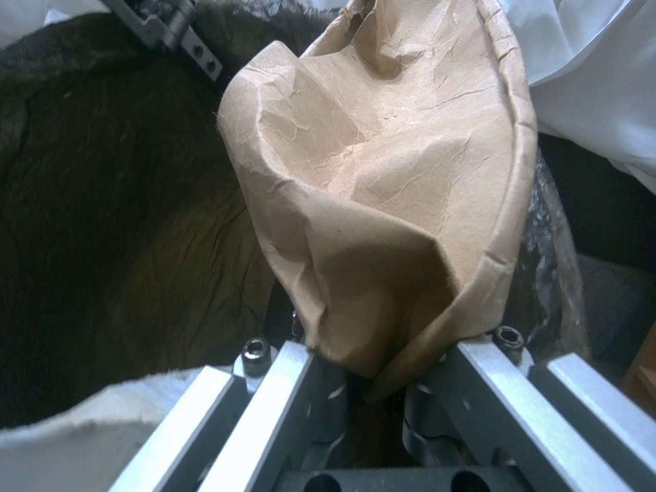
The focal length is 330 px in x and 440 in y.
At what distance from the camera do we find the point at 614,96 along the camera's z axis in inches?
18.22

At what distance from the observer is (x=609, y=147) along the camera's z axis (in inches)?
19.08

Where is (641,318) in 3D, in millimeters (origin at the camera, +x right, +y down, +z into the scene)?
(530, 93, 557)

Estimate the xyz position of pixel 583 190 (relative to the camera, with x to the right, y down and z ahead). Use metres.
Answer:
(0.401, -0.064, 0.517)

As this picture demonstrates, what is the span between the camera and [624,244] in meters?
0.527

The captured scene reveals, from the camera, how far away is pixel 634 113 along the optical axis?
464mm

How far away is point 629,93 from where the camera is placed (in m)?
0.460

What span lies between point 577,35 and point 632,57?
134 mm

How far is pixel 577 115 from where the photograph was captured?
0.476 m

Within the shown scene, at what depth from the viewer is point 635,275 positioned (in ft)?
1.759

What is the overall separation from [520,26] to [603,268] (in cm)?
34.0

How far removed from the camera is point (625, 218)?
20.29 inches

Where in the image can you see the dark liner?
(115, 206)

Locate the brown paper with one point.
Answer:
[383,206]
